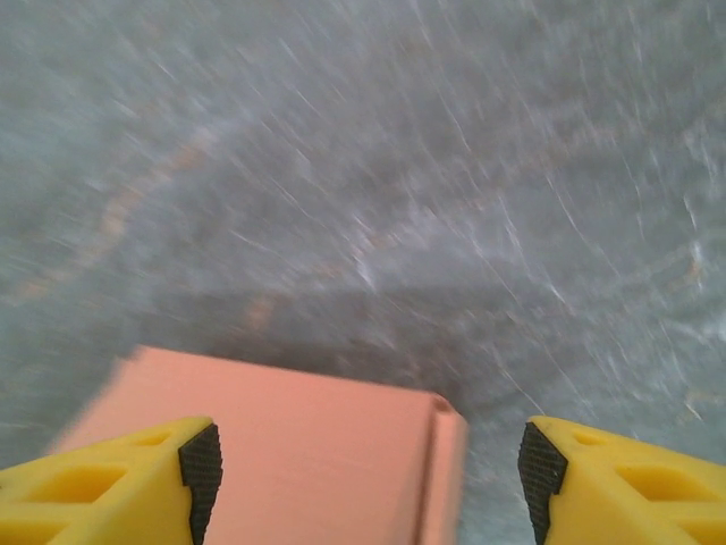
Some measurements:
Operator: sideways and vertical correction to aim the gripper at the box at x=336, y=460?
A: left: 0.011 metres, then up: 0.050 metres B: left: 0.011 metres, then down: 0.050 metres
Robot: B
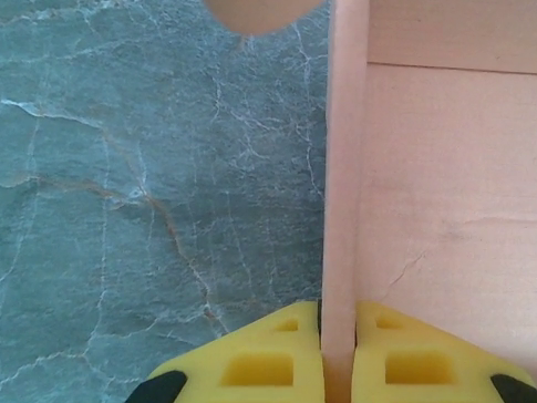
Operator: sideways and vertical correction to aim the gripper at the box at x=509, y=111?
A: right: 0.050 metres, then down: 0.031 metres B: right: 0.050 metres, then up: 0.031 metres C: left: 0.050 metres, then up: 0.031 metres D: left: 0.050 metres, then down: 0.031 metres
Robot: B
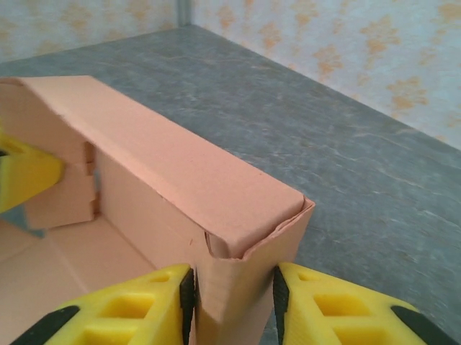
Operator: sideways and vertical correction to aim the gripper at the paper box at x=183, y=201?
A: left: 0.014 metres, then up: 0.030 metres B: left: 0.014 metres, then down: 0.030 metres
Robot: A
